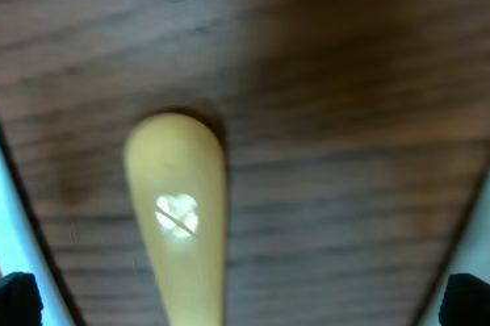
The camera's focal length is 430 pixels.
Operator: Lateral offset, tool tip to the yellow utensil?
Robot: Left 1.4cm.
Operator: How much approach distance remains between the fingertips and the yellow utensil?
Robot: 1.8cm.
